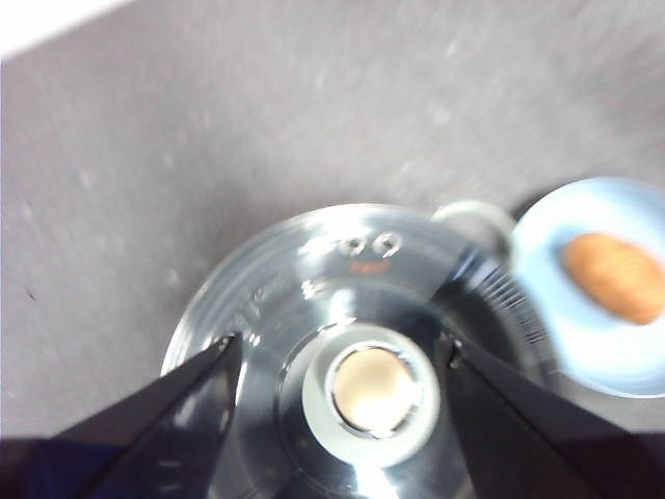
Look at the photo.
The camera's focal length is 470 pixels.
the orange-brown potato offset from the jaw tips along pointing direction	25.1 cm.
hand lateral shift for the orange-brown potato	22.8 cm right.
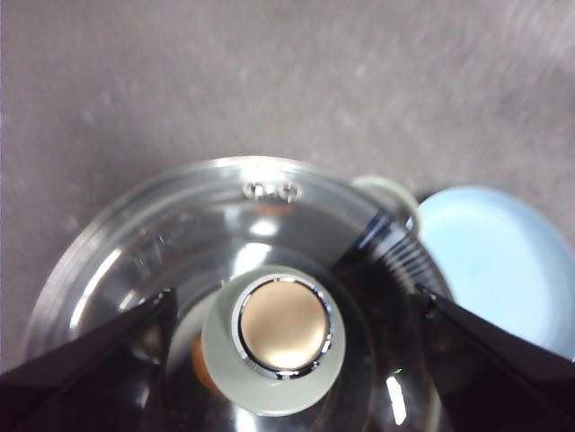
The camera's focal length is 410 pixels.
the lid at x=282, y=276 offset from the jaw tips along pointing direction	5.2 cm.
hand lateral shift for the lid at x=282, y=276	0.5 cm left.
